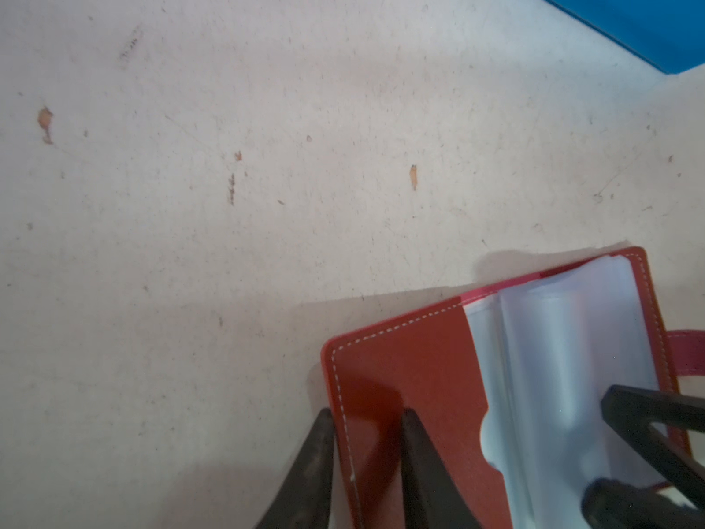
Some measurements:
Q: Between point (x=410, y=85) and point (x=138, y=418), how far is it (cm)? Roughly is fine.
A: 15 centimeters
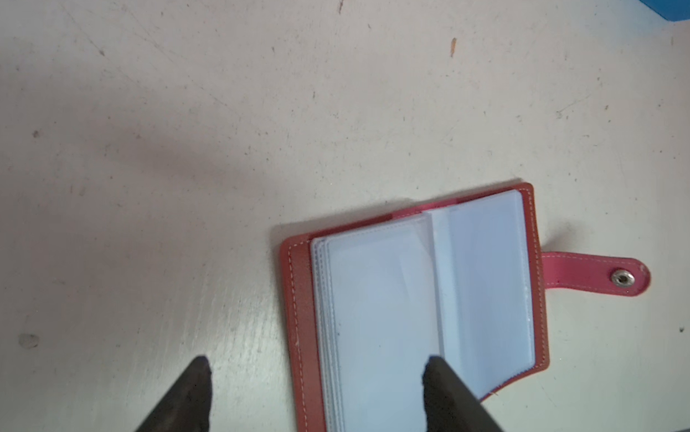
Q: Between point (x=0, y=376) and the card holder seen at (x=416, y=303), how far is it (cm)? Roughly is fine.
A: 15 centimeters
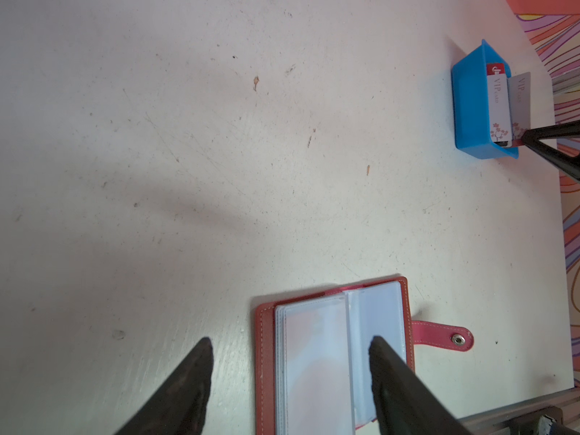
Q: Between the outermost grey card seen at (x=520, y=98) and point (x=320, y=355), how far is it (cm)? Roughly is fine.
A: 38 centimeters
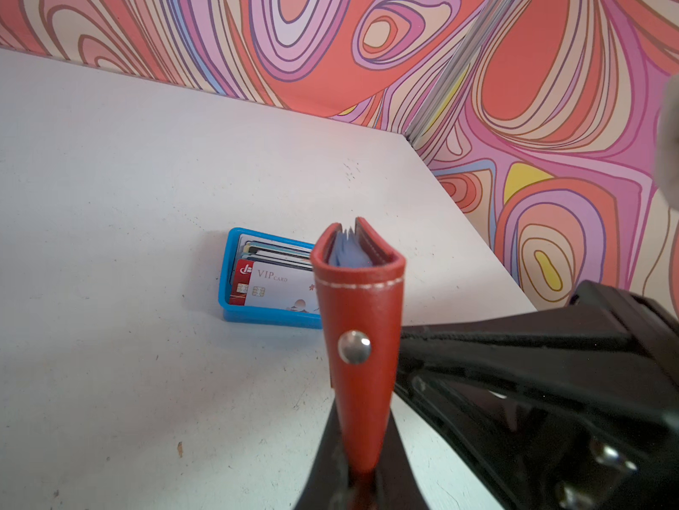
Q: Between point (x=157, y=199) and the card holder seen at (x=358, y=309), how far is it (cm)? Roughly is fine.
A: 37 centimeters
